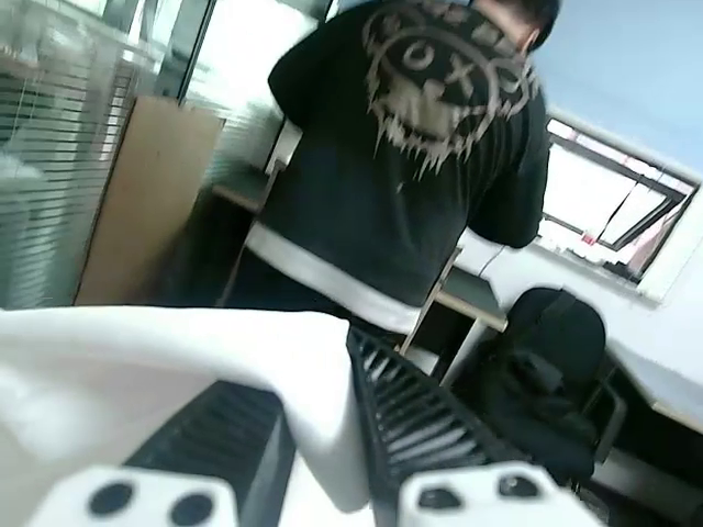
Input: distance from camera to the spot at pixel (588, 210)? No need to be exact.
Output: 251 centimetres.
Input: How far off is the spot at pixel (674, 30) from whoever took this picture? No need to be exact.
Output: It's 220 centimetres away.
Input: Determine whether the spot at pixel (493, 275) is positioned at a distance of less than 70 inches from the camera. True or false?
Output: False.
